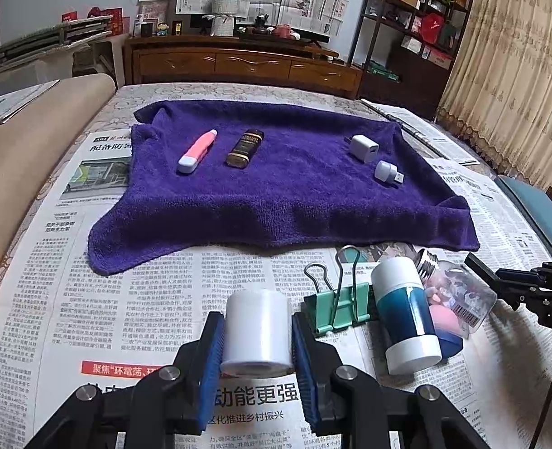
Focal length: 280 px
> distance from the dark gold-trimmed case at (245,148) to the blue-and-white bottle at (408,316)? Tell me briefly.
Straight line: 22.3cm.
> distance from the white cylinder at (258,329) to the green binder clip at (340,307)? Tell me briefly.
Straight line: 8.5cm.
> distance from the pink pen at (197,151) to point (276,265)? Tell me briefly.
Straight line: 14.6cm.
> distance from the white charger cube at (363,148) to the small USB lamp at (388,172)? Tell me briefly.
Straight line: 4.8cm.
